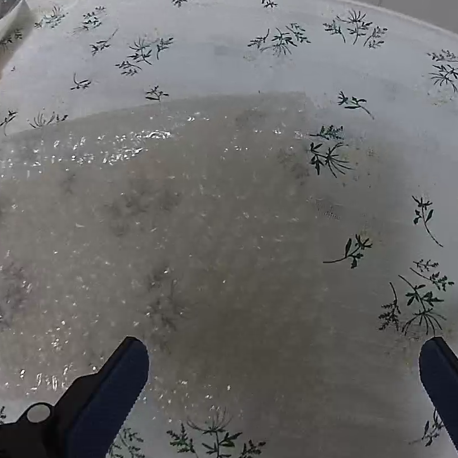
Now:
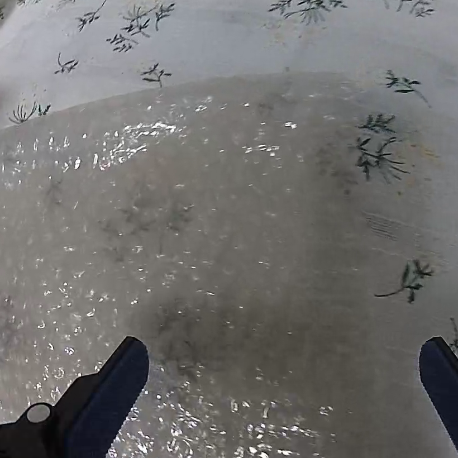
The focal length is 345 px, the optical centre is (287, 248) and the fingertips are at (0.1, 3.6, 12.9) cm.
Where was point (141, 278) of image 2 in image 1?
[137, 247]
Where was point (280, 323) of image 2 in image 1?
[245, 283]
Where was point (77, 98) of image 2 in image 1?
[91, 110]
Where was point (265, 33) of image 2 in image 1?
[244, 63]
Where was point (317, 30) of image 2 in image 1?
[285, 61]
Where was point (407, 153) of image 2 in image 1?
[352, 155]
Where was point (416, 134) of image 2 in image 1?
[361, 140]
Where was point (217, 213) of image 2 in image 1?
[200, 197]
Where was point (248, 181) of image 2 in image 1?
[225, 173]
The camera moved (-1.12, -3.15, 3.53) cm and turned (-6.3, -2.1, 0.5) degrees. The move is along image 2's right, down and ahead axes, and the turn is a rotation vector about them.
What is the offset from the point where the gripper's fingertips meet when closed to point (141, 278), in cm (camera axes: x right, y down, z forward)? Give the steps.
Match in image 1: (137, 247)
Lens distortion: noticeable, but triangulation still works here
Corrected for the turn = (137, 247) rotated by (6.3, 2.1, -0.5) degrees = (151, 210)
Parallax in y = 210 - 278 = -68 px
Pixels from centre = 210 - 248 = -38 px
Depth = (focal length · move down - pixels from centre · move ahead) / parallax = (345 · (-3.15) - (-38) · 3.53) / (-68) = (-1086.75 - (-134.14)) / (-68) = -952.61 / (-68) = 14.0 cm
Right of the camera ≈ -6.4 cm
Down from the camera ≈ 1.3 cm
Offset = (right, down, depth) - fingertips = (-6.4, 1.3, 14.0) - (0.1, 3.6, 12.9) = (-6.5, -2.3, 1.1) cm
Between the fingers? no
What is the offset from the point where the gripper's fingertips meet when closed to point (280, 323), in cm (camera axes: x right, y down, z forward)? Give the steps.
Match in image 1: (245, 283)
Lens distortion: small
Corrected for the turn = (245, 283) rotated by (6.3, 2.1, -0.5) degrees = (258, 245)
Parallax in y = 245 - 323 = -78 px
Pixels from centre = 245 - 248 = -3 px
Depth = (focal length · move down - pixels from centre · move ahead) / parallax = (345 · (-3.15) - (-3) · 3.53) / (-78) = (-1086.75 - (-10.59)) / (-78) = -1076.16 / (-78) = 13.8 cm
Right of the camera = (x - centre x) · depth / focal length = (280 - 287) · 13.8 / 345 = -0.3 cm
Down from the camera = (y - centre y) · depth / focal length = (323 - 248) · 13.8 / 345 = 3.0 cm
Offset = (right, down, depth) - fingertips = (-0.3, 3.0, 13.8) - (0.1, 3.6, 12.9) = (-0.4, -0.6, 0.9) cm
Between the fingers? maybe
